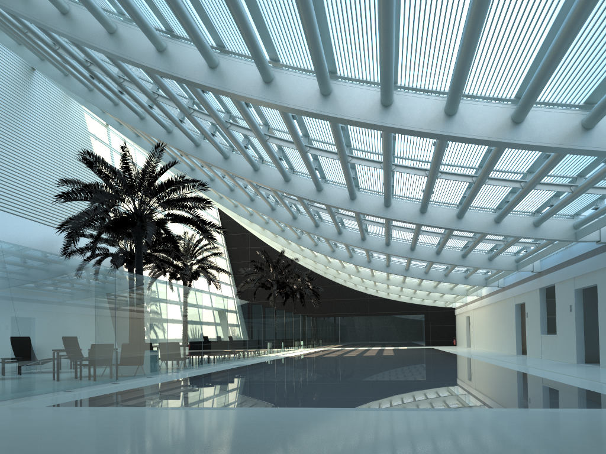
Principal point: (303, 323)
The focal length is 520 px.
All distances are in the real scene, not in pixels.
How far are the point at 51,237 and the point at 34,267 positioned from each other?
13.0 metres

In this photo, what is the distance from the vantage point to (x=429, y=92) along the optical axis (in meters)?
7.85

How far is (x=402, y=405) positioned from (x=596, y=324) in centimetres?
1214

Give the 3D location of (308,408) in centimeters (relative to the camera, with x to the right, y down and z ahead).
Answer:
(7, 120, 723)

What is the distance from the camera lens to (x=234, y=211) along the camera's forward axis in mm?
27261

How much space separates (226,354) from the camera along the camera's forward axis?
66.4 feet

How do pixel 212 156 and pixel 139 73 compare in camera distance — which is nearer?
pixel 139 73

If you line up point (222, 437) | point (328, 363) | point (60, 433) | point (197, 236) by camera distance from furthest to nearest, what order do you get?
1. point (197, 236)
2. point (328, 363)
3. point (60, 433)
4. point (222, 437)

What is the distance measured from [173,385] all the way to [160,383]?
0.83 m

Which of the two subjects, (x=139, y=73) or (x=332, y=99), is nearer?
(x=332, y=99)

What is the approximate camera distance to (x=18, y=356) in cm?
884

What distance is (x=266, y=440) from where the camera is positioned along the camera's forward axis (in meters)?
4.81

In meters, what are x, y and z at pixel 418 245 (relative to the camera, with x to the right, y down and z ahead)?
(4.39, -2.95, 19.69)

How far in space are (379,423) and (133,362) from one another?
881cm

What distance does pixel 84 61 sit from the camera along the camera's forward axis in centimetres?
1209

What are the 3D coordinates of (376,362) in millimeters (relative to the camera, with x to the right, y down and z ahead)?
(2815, 1510, 19870)

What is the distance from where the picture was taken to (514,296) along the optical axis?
23.0 m

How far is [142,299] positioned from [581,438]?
11.1 m

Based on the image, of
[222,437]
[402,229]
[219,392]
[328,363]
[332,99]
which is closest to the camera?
[222,437]

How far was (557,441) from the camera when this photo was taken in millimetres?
4496

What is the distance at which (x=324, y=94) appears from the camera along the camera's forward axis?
7953 millimetres

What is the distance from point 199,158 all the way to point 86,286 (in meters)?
5.77

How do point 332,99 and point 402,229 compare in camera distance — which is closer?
point 332,99
